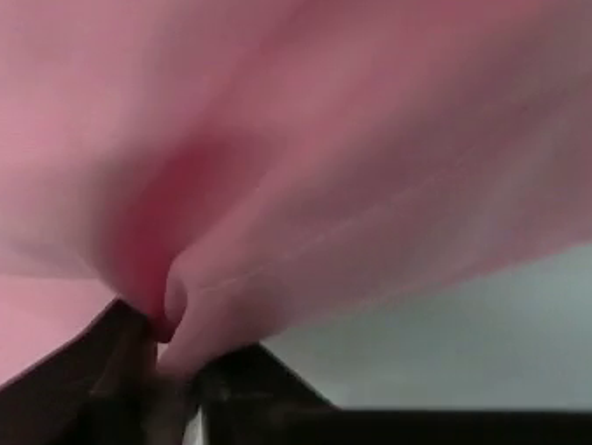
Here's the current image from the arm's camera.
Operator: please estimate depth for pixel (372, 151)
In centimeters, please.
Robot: It's roughly 14.9cm from the lens.
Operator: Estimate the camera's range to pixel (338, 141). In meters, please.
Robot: It's roughly 0.148m from the lens.
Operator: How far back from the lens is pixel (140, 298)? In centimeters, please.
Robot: About 13.6cm.
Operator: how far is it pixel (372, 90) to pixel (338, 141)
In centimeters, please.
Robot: Best guess: 1.3cm.
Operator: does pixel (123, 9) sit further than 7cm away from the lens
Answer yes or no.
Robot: Yes.
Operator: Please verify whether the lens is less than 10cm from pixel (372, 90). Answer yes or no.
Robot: No.
